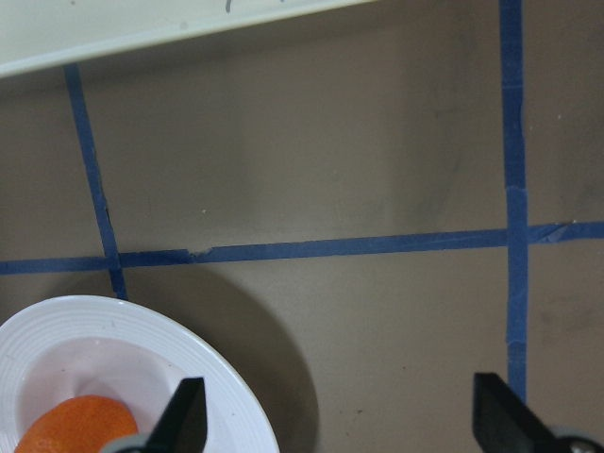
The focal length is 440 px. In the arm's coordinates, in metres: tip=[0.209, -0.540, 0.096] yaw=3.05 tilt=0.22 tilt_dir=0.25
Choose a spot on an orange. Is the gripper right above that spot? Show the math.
Orange: pixel (71, 429)
Going straight down, the gripper lands at: (360, 293)
Offset right in the image ~ -0.174 m
Offset up in the image ~ -0.082 m
Image right, in the arm's axes = (cos(yaw), sin(yaw)) = (cos(3.05), sin(3.05)) = (-0.996, 0.091)
Image up, in the arm's axes = (-sin(yaw), cos(yaw)) = (-0.091, -0.996)
Move = offset right * image right + offset up * image up = -0.174 * (-0.996, 0.091) + (-0.082) * (-0.091, -0.996) = (0.181, 0.066) m
Goal = tip + move = (0.209, -0.540) + (0.181, 0.066) = (0.390, -0.474) m
Distance to move = sqrt(0.181**2 + 0.066**2) = 0.193 m
Lined up (within 0.02 m)? 0.193 >= 0.02, so no
